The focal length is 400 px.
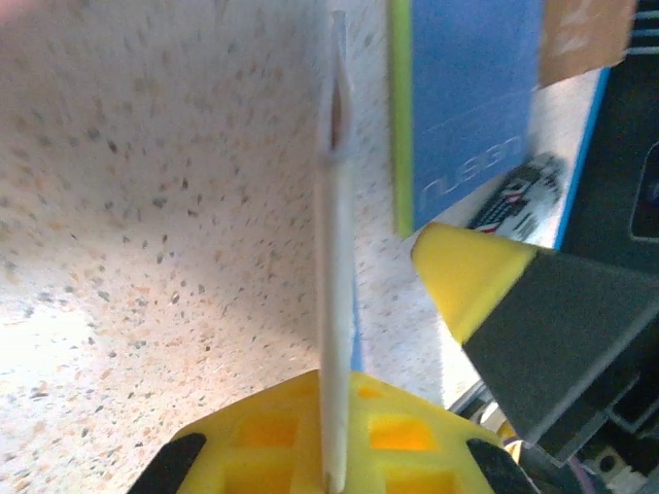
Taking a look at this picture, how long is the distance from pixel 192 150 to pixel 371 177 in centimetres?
9.5

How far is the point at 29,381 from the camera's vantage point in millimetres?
112

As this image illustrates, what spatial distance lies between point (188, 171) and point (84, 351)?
0.209 feet

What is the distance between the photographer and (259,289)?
6.48 inches

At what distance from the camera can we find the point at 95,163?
4.28 inches

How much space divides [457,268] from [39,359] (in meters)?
0.130

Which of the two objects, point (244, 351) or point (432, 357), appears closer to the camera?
point (244, 351)

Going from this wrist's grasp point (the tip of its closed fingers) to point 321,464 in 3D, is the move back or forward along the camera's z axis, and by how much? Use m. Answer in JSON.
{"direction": "back", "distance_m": 0.036}

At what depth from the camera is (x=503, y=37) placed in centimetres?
24.1

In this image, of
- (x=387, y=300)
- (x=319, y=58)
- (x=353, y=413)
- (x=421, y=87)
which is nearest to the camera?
(x=353, y=413)

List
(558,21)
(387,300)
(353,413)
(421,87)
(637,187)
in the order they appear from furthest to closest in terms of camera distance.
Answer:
(637,187) > (558,21) > (387,300) > (421,87) > (353,413)

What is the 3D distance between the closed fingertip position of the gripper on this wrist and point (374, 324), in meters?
0.147

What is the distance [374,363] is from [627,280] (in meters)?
0.167

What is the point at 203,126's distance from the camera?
5.03 inches

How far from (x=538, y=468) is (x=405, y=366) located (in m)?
0.157

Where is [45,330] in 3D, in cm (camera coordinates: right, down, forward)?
(-8.0, 2.4, 11.1)

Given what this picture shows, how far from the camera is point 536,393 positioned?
0.112 meters

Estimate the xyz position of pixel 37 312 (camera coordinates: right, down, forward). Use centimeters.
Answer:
(-8.0, 1.8, 10.9)

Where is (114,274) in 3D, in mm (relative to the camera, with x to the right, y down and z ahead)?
(-65, 8, 121)

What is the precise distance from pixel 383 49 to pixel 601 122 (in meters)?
0.451

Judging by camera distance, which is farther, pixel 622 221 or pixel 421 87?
pixel 622 221

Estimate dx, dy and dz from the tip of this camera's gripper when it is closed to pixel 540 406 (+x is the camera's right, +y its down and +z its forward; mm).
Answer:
(58, 10, 18)

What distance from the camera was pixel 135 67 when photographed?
0.358 feet

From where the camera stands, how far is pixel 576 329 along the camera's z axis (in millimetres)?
108

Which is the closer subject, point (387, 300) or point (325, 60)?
point (325, 60)

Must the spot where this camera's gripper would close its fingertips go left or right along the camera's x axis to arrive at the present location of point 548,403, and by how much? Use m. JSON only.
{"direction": "right", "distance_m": 0.060}

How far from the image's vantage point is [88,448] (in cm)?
13.0
